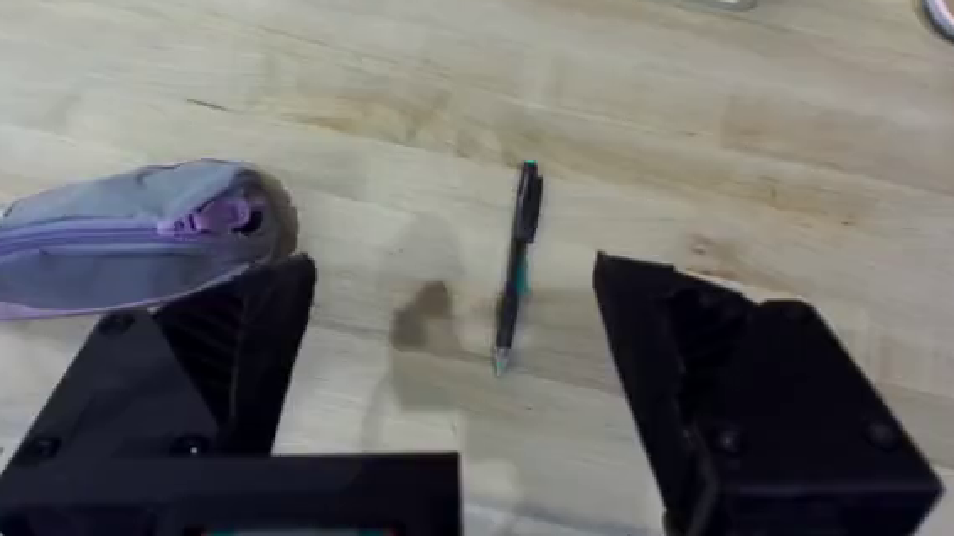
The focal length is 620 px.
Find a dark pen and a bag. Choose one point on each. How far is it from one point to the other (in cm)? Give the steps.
Dark pen: at (528, 206), depth ≈ 42.5 cm
Bag: at (118, 241), depth ≈ 33.6 cm
Difference across the image ≈ 23.5 cm
Depth difference = 42.5 - 33.6 = 8.9 cm
Distance = √(difference across the image² + depth difference²) = √(23.5² + 8.9²) = 25.1 cm
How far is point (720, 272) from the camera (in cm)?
42.1
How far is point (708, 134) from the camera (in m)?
0.437
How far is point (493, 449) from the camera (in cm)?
40.5
